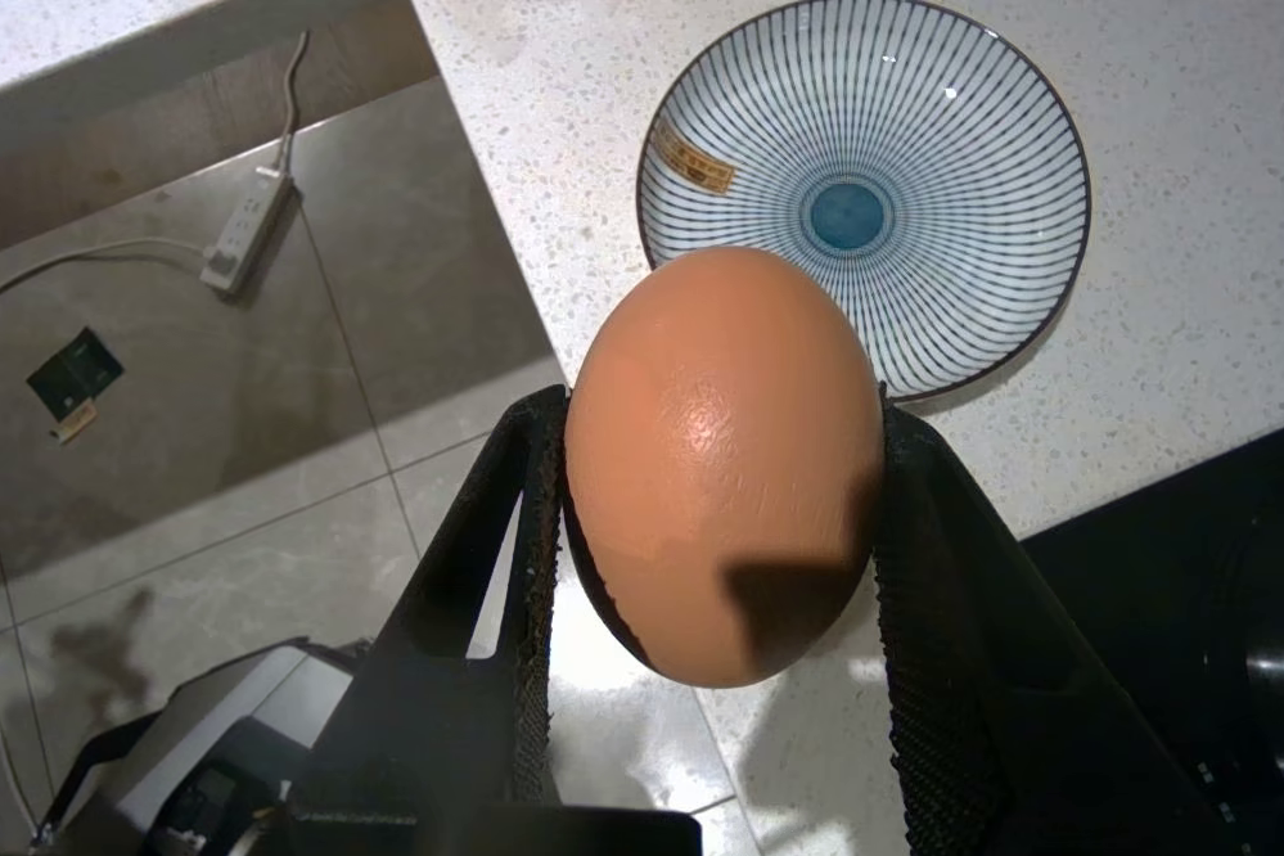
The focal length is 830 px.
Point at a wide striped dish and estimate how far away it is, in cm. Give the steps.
Location: (866, 143)
Edge pixels: (684, 73), (1071, 283)
Span in pixels = sqrt((1071 - 684)^2 + (283 - 73)^2) = 440 px
True span: about 18.0 cm
Depth = focal length * true span / span in pixels = 830 * 18.0 / 440 = 34.0 cm
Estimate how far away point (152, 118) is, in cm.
142.1
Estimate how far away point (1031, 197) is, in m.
0.340
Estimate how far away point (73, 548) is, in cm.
127.6
